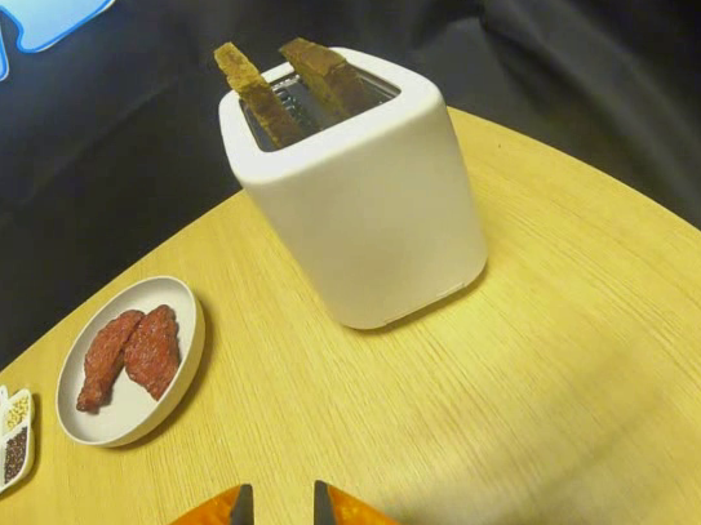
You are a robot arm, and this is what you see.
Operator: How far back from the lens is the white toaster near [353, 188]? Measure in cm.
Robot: 20.1
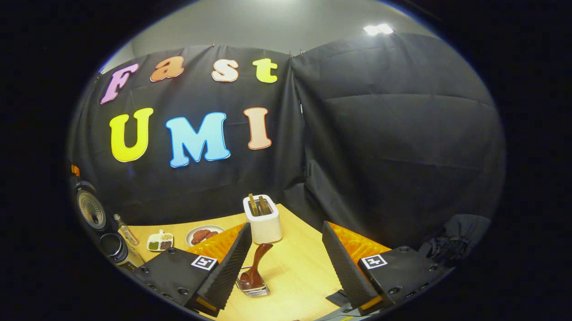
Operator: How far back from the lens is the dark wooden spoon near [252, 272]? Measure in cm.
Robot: 26.2
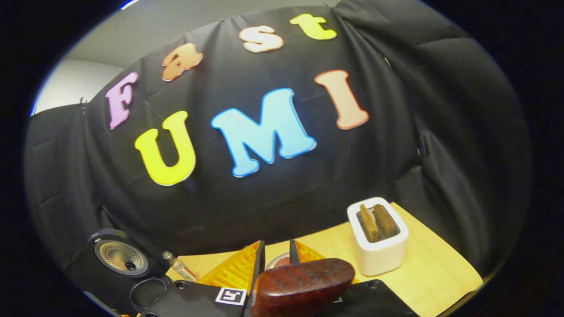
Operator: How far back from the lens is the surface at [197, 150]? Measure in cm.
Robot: 66.2
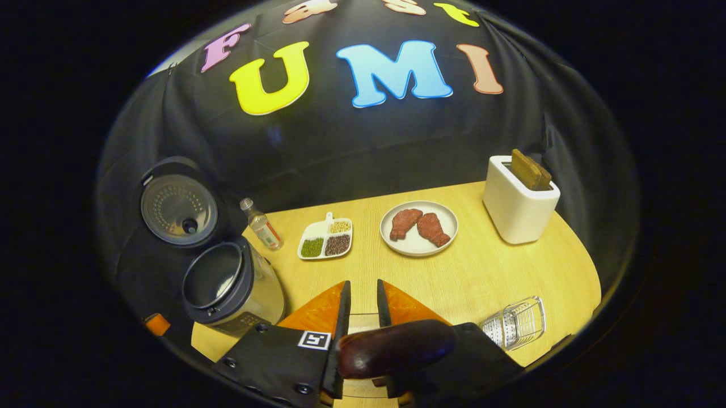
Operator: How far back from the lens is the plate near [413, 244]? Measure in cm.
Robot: 42.8
